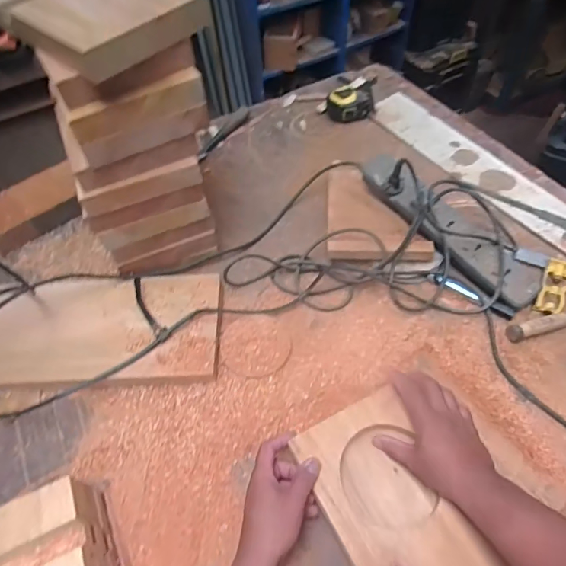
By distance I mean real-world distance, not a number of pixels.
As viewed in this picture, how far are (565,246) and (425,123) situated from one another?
0.399 meters

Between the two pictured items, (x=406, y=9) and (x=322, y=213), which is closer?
(x=322, y=213)

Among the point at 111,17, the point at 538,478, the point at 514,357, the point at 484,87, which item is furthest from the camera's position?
the point at 484,87

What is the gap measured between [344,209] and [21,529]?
649 mm

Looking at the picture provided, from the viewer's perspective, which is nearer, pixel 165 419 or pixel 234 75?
pixel 165 419

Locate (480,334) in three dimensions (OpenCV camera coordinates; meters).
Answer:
(0.295, 0.078, 0.652)

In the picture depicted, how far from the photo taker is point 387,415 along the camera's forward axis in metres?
0.541

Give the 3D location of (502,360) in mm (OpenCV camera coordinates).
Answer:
(315, 112, 626)

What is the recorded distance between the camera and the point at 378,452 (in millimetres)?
524

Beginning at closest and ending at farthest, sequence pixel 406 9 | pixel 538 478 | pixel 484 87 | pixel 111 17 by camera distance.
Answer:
1. pixel 111 17
2. pixel 538 478
3. pixel 406 9
4. pixel 484 87

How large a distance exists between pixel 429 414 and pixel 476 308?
0.850ft

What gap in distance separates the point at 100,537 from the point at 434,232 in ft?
2.076

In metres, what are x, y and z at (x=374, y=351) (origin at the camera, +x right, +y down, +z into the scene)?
(0.136, 0.103, 0.644)

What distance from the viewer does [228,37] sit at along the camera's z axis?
1686 millimetres

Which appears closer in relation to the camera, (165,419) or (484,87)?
(165,419)

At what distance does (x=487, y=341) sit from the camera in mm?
644

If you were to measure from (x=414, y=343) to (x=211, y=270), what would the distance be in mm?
359

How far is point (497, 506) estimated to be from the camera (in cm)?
40.1

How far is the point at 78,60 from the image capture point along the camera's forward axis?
0.468m

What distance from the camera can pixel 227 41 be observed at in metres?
1.691

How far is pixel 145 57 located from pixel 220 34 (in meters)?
1.369

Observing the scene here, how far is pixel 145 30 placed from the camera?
0.482 m

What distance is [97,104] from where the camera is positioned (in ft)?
1.644
